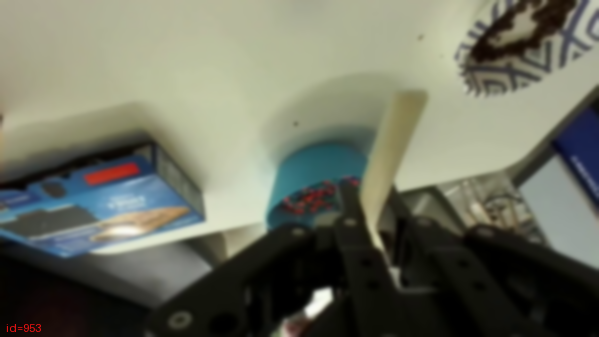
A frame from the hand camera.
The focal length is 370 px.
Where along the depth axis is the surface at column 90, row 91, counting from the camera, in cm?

30.3

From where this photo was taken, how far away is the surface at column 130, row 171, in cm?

35.7

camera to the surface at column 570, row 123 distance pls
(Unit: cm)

264.4

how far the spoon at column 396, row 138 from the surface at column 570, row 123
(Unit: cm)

316.5

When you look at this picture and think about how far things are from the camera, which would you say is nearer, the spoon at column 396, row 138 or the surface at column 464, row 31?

spoon at column 396, row 138

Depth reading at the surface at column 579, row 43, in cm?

35.0

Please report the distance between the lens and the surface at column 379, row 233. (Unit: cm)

16.1

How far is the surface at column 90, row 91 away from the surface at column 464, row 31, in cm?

33.3

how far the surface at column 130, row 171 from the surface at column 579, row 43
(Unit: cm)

44.8

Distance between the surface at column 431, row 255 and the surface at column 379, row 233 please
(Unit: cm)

5.8

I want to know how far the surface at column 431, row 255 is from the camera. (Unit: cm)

10.3

